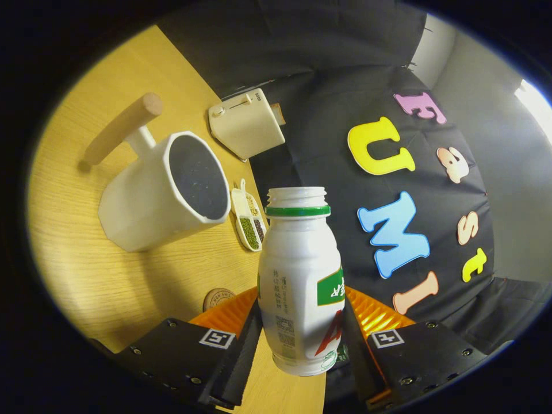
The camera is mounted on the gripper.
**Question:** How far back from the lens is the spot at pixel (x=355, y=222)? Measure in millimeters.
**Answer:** 607 mm

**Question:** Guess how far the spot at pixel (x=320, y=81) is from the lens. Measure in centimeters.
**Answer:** 67.5 cm

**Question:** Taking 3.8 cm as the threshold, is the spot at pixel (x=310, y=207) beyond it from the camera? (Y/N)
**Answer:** Y

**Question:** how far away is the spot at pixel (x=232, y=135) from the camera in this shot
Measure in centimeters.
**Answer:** 40.9 cm

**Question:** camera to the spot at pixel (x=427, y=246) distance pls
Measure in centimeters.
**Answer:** 53.3 cm

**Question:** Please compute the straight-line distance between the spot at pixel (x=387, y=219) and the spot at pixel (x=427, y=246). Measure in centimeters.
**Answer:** 22.4 cm

